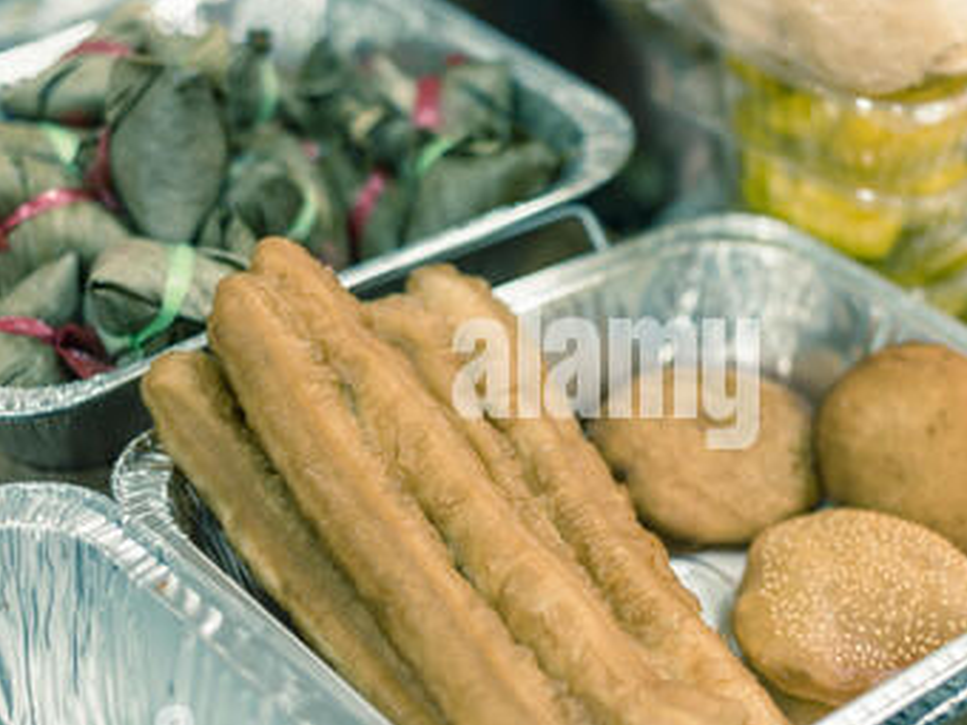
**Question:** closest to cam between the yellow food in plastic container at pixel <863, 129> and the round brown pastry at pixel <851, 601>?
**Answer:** The round brown pastry is closest.

